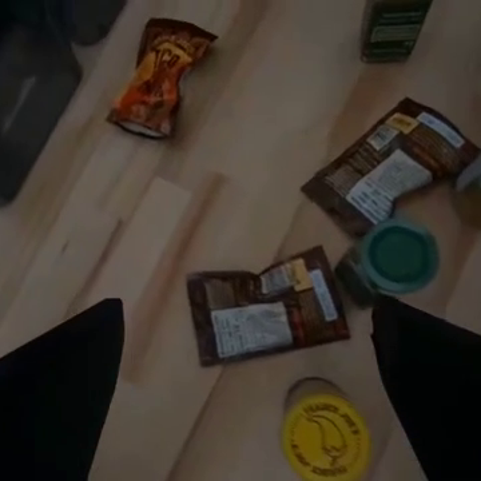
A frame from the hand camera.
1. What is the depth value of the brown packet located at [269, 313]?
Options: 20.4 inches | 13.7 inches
13.7 inches
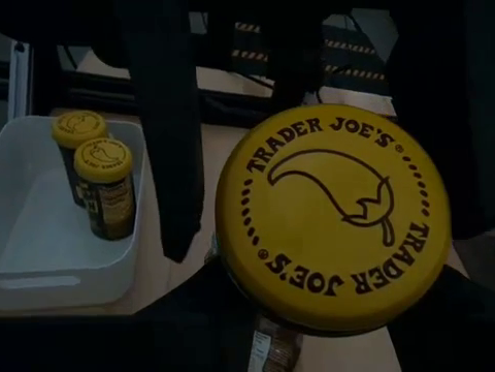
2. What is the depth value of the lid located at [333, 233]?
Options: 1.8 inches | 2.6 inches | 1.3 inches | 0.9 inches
2.6 inches
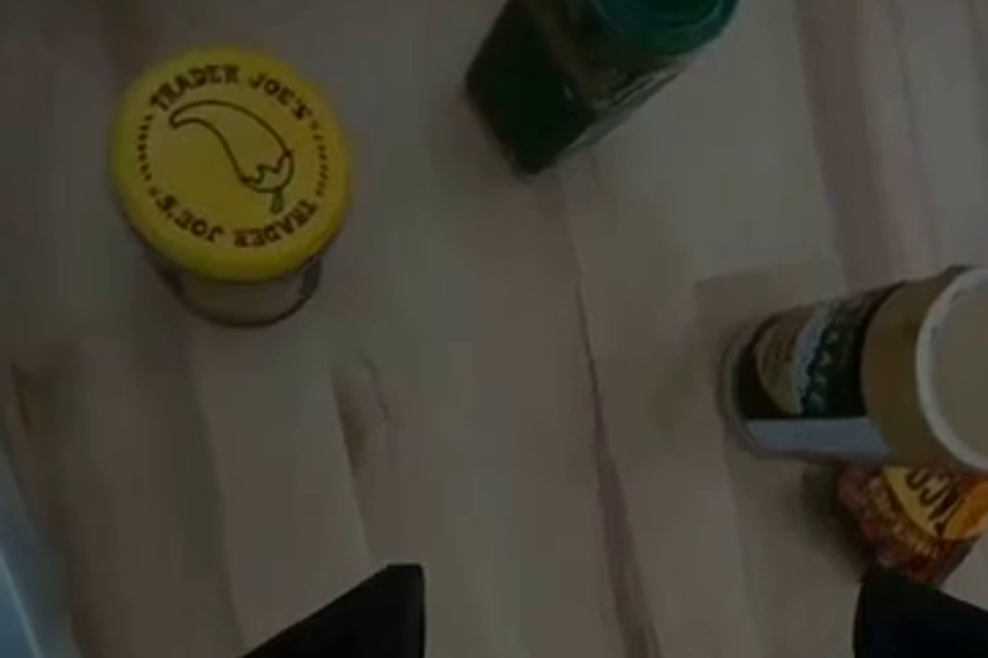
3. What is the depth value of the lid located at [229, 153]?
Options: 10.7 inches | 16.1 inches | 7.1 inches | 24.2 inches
7.1 inches
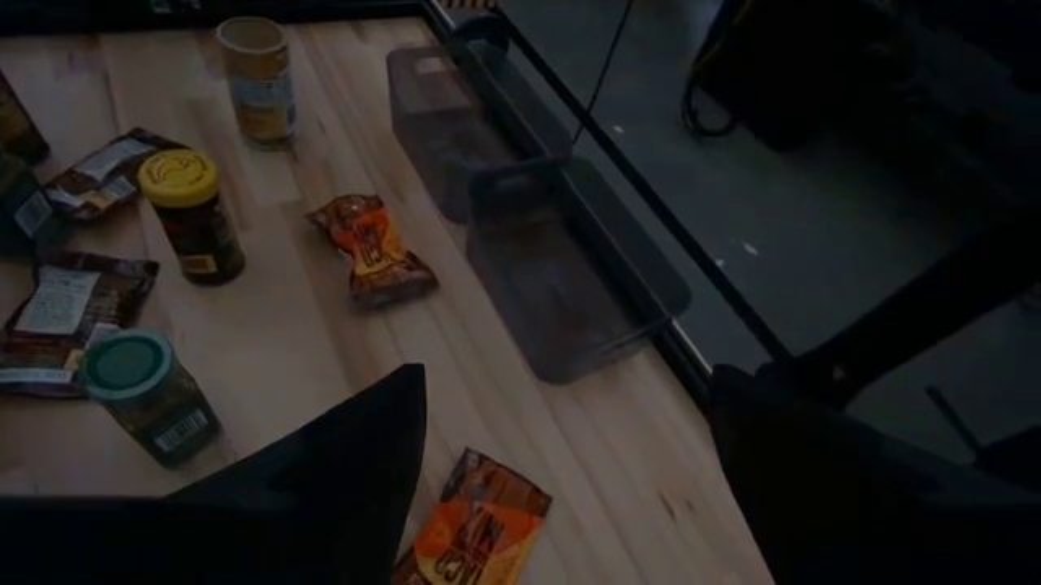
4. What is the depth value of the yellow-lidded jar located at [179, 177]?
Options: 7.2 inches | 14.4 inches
14.4 inches
